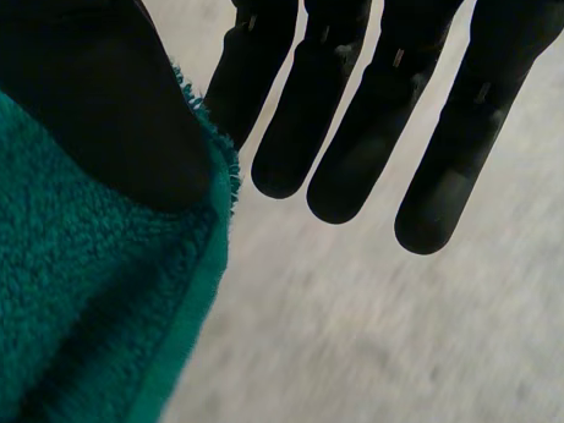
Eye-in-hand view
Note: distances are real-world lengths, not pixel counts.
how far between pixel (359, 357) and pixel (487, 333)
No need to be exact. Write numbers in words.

One hundred sixty-nine millimetres.

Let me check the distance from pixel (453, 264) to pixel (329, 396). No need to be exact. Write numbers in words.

Two hundred thirty-one millimetres.

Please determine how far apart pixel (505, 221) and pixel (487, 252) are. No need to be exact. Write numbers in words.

Fifty-four millimetres.

